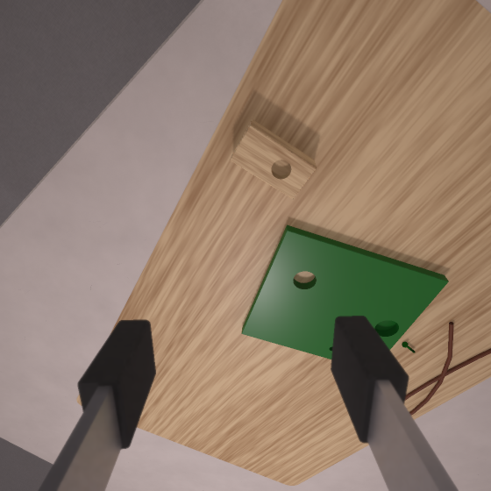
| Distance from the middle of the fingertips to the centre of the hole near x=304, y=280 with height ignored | 5.0 in |
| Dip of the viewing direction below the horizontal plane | 57° |
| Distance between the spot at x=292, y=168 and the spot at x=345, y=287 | 5.6 in |
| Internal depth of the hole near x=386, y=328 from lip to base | 0.4 in |
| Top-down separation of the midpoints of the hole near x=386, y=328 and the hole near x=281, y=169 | 8.7 in |
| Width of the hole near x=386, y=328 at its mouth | 1.0 in |
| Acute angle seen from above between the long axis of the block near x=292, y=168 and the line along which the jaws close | 31° |
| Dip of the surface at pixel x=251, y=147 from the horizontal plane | 0° |
